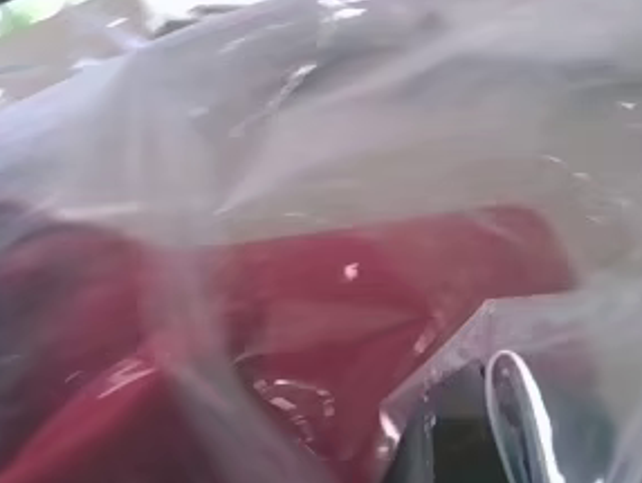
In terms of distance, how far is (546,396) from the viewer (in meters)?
0.075

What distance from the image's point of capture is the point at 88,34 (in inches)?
18.40

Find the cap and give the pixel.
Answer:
(135, 443)

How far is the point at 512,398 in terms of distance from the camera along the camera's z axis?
76mm

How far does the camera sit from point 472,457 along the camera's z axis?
0.071 meters
